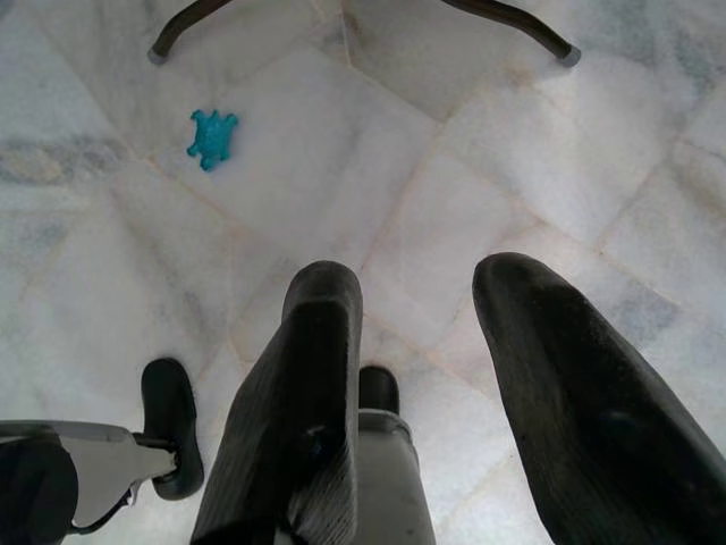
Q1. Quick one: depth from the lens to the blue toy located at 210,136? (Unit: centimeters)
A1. 67.1cm

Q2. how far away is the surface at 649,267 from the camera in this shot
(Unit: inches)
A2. 24.8in

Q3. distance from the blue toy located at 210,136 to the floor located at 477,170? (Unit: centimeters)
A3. 39.2cm

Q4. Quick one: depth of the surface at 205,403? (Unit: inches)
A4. 25.7in

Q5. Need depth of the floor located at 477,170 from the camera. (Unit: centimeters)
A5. 65.7cm

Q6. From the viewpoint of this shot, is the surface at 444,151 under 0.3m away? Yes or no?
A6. no

